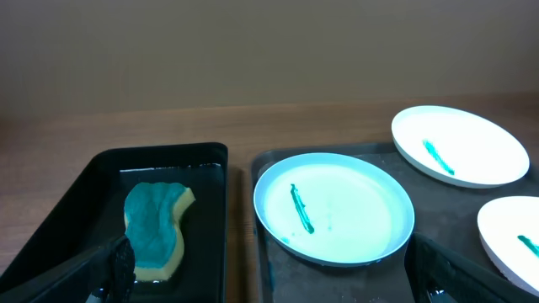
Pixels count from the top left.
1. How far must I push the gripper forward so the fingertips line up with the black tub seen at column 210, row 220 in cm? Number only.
18.7
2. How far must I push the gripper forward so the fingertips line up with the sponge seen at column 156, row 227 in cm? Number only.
14.5
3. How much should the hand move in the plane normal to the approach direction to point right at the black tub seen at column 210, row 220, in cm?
left by 7.1; down by 14.4
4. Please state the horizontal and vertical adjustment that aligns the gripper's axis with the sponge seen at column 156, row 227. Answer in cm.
left by 11.7; down by 12.0
